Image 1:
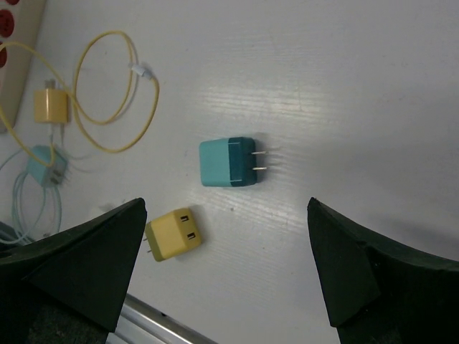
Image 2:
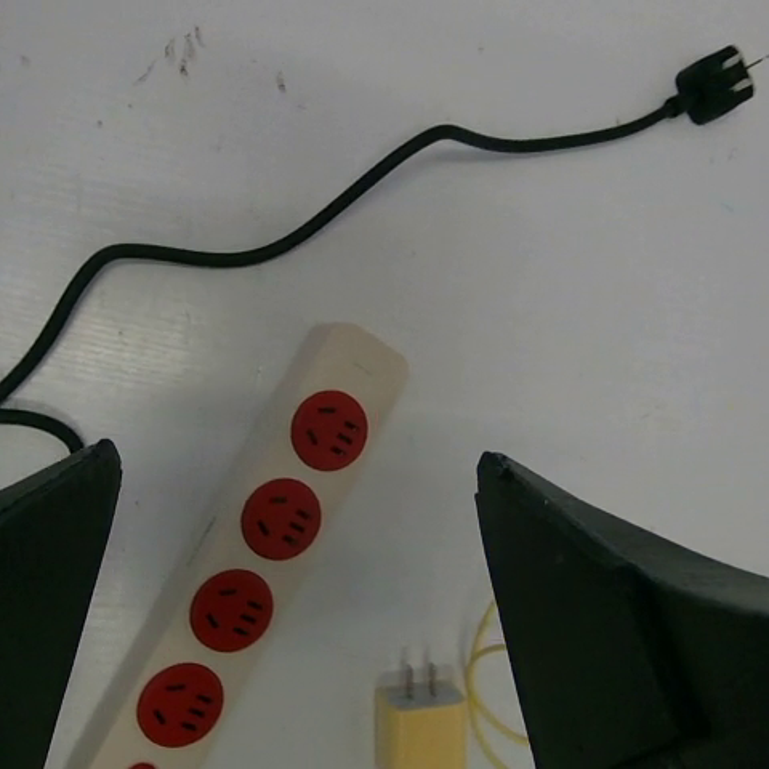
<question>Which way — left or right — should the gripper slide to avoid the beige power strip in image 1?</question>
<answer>right</answer>
